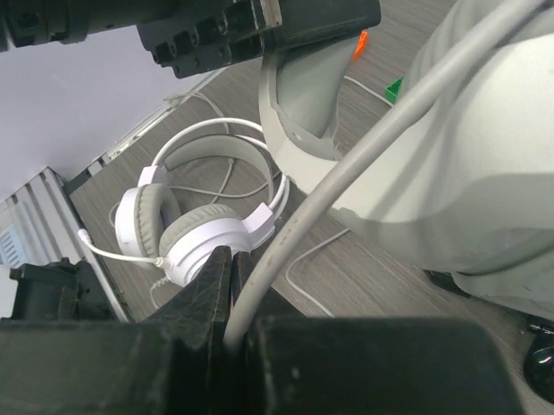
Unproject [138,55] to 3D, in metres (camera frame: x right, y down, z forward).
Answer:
(-0.221, -0.243, 0.599)

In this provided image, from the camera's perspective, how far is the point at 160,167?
48.2cm

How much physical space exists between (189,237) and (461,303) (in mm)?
269

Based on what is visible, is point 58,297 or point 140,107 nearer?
point 58,297

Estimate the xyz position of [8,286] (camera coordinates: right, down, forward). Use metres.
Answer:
(-0.241, 0.071, 0.321)

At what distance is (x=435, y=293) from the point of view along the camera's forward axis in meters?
0.396

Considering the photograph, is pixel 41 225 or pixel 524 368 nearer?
pixel 524 368

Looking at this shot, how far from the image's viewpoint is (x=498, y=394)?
0.106ft

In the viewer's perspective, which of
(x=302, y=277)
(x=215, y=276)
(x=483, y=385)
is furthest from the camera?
(x=302, y=277)

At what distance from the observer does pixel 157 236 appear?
399 mm

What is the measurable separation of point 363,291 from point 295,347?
1.300ft

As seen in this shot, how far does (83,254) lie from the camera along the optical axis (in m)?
0.516

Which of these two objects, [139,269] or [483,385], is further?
[139,269]

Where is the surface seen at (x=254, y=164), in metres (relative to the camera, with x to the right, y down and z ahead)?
(-0.031, -0.055, 0.495)

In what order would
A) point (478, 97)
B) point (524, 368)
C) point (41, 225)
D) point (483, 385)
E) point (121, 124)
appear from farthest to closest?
point (121, 124), point (41, 225), point (524, 368), point (478, 97), point (483, 385)

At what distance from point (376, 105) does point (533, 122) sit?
0.486 m

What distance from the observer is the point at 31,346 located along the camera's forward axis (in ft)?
0.101

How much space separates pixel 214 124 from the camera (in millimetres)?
541

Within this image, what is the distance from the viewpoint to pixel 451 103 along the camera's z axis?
66 mm

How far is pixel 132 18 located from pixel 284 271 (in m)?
0.348

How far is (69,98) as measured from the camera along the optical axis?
0.567 m

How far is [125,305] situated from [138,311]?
0.027 m

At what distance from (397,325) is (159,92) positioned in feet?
2.290
